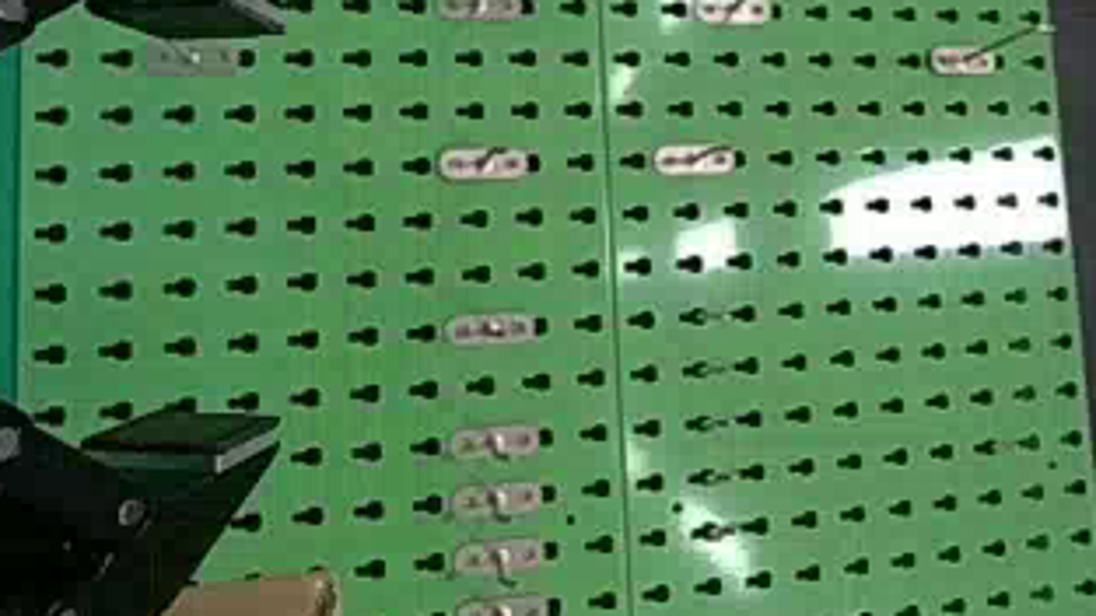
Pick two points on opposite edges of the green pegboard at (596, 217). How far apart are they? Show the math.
True span ≈ 109.7 cm
Opposite edges: (22, 217), (1062, 217)
Apparent span = 1062 - 22 = 1040 px
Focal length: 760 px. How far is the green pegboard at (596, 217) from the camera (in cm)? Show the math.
Depth = focal length · true span / apparent span = 760 · 109.7 / 1040 = 80.2 cm
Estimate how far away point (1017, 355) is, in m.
0.861
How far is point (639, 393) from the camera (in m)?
0.782
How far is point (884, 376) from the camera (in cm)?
83.1
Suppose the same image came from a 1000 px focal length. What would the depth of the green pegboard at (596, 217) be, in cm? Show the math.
Depth = focal length · true span / apparent span = 1000 · 109.7 / 1040 = 105.5 cm
